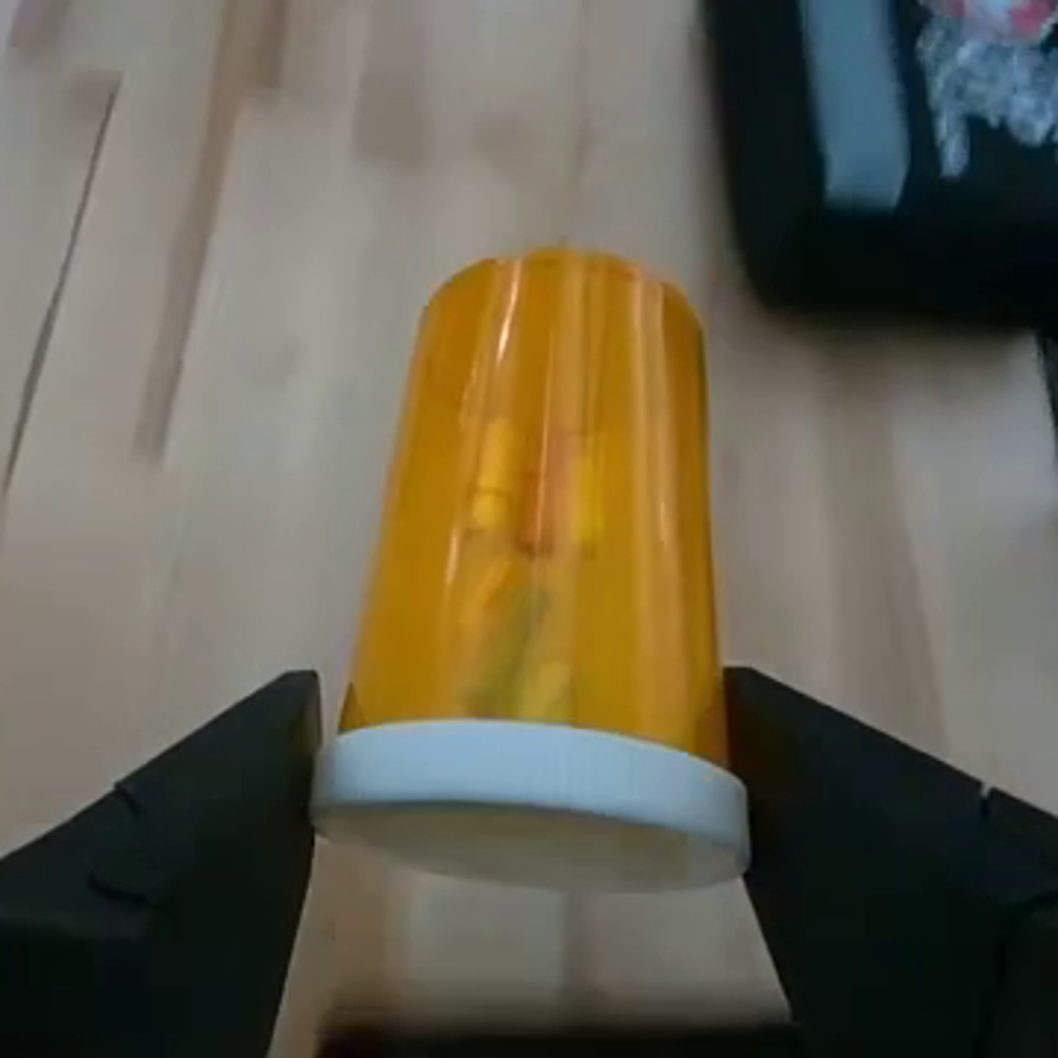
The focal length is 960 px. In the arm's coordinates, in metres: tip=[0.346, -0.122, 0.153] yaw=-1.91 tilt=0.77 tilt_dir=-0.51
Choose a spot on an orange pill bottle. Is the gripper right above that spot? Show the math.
Orange pill bottle: at (530, 559)
Going straight down, the gripper lands at: (525, 703)
Offset right in the image ≈ -0.006 m
Offset up in the image ≈ 0.007 m
Image right, in the arm's axes = (cos(yaw), sin(yaw)) = (cos(-1.91), sin(-1.91)) = (-0.333, -0.943)
Image up, in the arm's axes = (-sin(yaw), cos(yaw)) = (0.943, -0.333)
Move = offset right × image right + offset up × image up = -0.006 × (-0.333, -0.943) + 0.007 × (0.943, -0.333) = (0.009, 0.003) m
New position = tip + move = (0.346, -0.122) + (0.009, 0.003) = (0.355, -0.119) m
Distance to move = √(0.009² + 0.003²) = 0.009 m
Lined up (within 0.02 m)? 0.009 < 0.02, so yes
